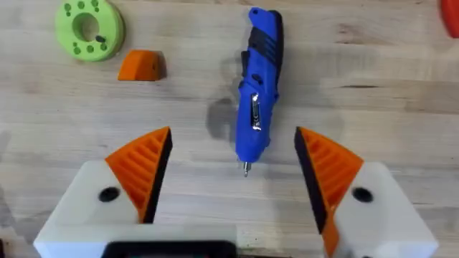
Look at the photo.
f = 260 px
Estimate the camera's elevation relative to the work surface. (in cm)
The lens's height over the work surface is 38.3 cm.
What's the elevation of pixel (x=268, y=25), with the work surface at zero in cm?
Relative to the work surface, the height of pixel (x=268, y=25) is 3.6 cm.
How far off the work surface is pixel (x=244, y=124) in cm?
Pixel (x=244, y=124) is 4.1 cm above the work surface.
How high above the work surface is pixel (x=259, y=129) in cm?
Pixel (x=259, y=129) is 4.4 cm above the work surface.
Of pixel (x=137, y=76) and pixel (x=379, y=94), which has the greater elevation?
The one that's higher is pixel (x=137, y=76).
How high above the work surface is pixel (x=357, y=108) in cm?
Relative to the work surface, the height of pixel (x=357, y=108) is 0.0 cm.
